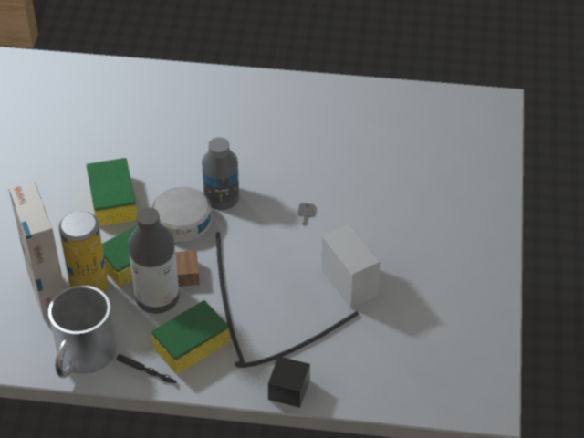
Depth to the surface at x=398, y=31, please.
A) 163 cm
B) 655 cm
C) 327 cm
C
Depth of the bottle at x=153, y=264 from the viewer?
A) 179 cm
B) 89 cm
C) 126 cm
A
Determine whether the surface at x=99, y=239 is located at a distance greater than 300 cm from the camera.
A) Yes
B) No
B
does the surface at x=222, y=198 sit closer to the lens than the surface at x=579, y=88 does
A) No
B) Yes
B
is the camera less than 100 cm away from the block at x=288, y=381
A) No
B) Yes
A
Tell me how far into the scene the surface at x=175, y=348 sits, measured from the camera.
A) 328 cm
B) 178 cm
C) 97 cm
B
